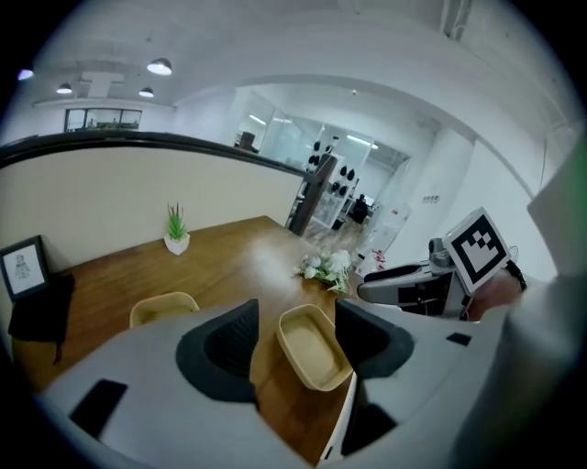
Using depth, how far is the point at (348, 116) from the point at (388, 236)? I get 2.64 m.
Roughly how much farther back than the point at (333, 280) is the point at (263, 118)? About 2.48 m.
Between the point at (273, 255) and the point at (348, 116), what's closest to the camera? Should be the point at (273, 255).
How far do you reckon the point at (263, 118) is from the point at (273, 255)? Close to 3.95 m.
What is the depth value of the point at (185, 234)? 0.31 m.
